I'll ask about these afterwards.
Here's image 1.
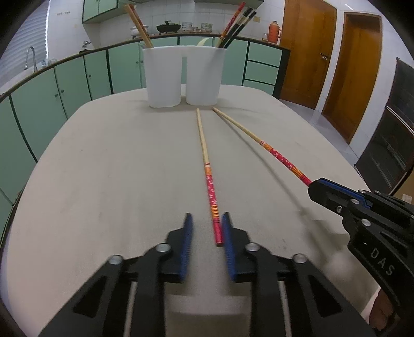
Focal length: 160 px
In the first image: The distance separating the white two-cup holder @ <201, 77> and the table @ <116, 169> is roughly 0.211 metres.
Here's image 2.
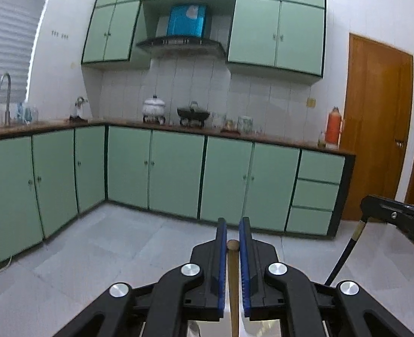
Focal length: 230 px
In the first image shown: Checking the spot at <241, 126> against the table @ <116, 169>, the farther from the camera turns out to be the spot at <241, 126>.
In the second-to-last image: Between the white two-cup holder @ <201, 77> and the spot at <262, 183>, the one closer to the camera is the spot at <262, 183>.
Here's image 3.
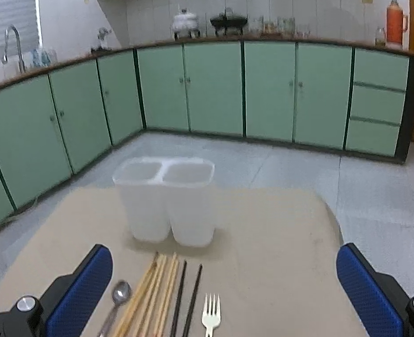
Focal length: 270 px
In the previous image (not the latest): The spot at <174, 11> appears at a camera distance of 1.808 metres.
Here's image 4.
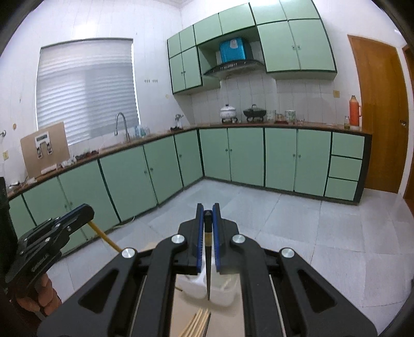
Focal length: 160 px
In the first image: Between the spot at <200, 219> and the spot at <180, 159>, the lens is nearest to the spot at <200, 219>.
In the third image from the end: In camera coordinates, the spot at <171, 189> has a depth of 1.915 metres.
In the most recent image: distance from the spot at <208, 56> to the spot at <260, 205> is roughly 2.157 metres
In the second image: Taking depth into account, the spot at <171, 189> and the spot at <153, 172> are 0.206 metres apart.
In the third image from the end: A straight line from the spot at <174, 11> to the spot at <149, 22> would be 0.334 metres long.
